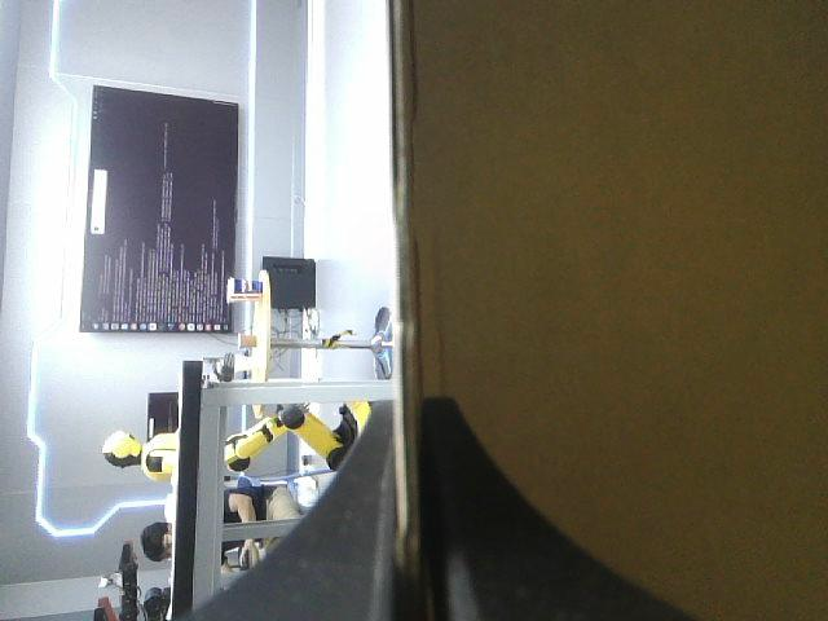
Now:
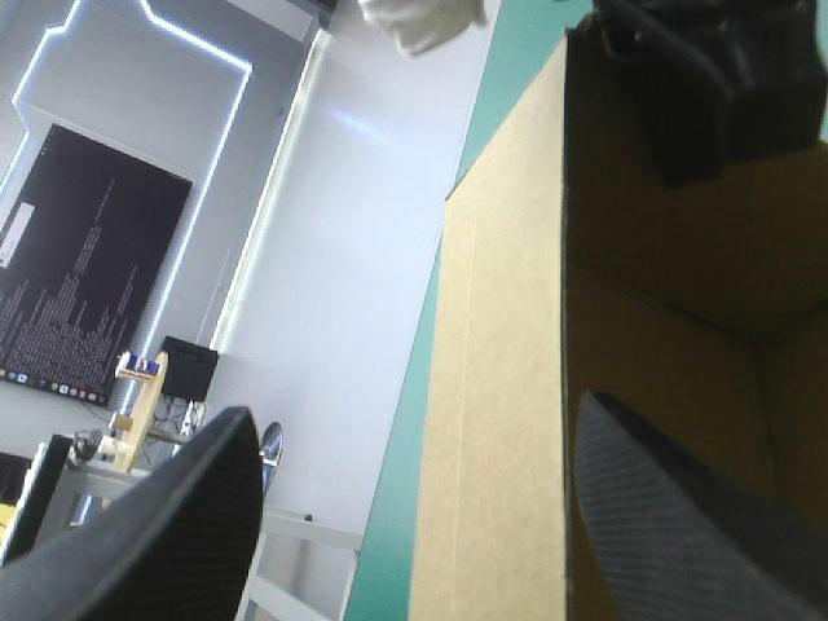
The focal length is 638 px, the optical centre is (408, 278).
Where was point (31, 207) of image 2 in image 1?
[104, 172]
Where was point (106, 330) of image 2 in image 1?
[209, 265]
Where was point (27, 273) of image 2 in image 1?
[123, 233]
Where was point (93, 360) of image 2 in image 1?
[207, 295]
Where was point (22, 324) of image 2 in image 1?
[135, 279]
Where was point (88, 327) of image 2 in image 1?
[192, 267]
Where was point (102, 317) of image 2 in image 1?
[201, 255]
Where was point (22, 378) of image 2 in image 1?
[152, 326]
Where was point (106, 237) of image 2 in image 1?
[179, 180]
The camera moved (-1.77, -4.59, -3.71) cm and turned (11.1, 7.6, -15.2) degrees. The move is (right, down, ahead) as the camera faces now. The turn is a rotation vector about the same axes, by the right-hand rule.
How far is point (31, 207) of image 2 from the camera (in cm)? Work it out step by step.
Match in image 1: (104, 172)
Lens distortion: small
Without the rotation = (104, 172) rotated by (-11.1, -7.6, 15.2) degrees = (28, 201)
Shift in y = 201 - 207 = -6 px, too small to triangulate
Depth by eye ≈ 605.6 cm
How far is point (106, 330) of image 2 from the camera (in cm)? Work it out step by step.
Match in image 1: (209, 265)
Lens distortion: small
Without the rotation = (209, 265) rotated by (-11.1, -7.6, 15.2) degrees = (105, 324)
Shift in y = 324 - 330 = -6 px, too small to triangulate
Depth by eye ≈ 614.4 cm
